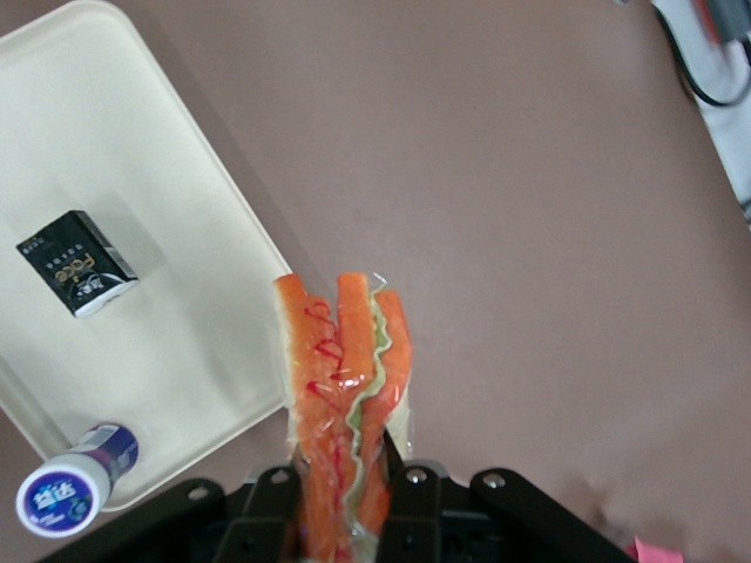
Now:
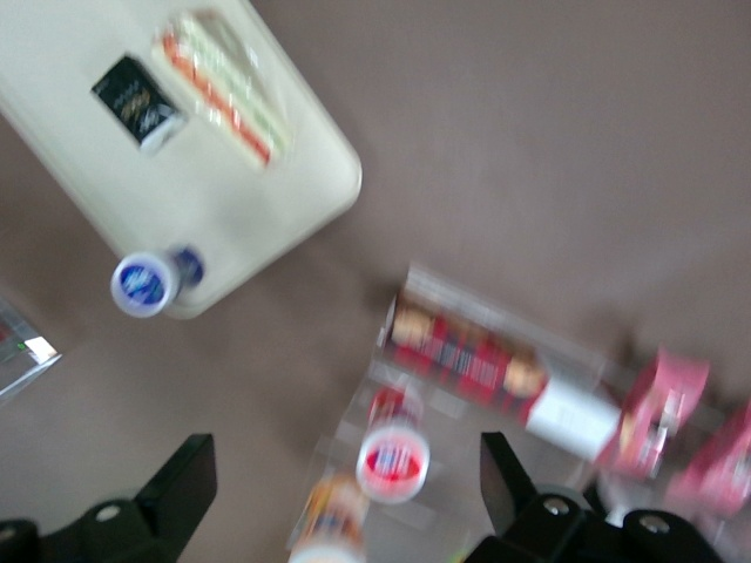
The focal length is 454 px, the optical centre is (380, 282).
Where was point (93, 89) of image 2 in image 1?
[18, 247]
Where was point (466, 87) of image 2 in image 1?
[443, 261]
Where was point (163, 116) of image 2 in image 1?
[108, 283]
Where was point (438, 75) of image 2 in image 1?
[416, 249]
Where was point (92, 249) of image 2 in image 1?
out of view
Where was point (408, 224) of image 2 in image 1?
hidden
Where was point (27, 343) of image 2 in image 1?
out of view
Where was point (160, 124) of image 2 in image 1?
[102, 292]
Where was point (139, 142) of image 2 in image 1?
[72, 309]
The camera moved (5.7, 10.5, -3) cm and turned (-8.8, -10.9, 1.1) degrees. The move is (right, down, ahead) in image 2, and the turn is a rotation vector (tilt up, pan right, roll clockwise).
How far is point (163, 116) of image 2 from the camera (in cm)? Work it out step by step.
Same point in image 1: (108, 283)
Lens distortion: small
Without the rotation = (108, 283) rotated by (8.8, 10.9, -1.1) degrees = (212, 220)
Shift in y = 220 - 116 = 104 px
Pixels from centre = 220 - 282 = -62 px
Depth = (focal length · move down - pixels from centre · move ahead) / shift = (454 · 10.5 - (-62) · (-3)) / 104 = (4767 - 186) / 104 = 4581 / 104 = 44.0 cm
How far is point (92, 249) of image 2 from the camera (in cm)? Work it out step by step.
Same point in image 1: out of view, so can't triangulate
Depth ≈ 49.4 cm
